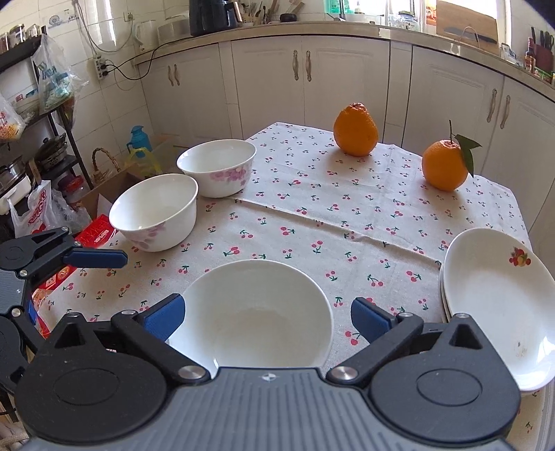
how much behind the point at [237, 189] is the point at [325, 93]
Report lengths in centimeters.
Estimated 62.8 cm.
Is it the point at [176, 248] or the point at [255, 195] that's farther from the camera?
Looks like the point at [255, 195].
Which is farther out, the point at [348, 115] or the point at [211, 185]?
I'd go with the point at [348, 115].
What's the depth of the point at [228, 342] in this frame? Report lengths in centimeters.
Maybe 16.9 cm.
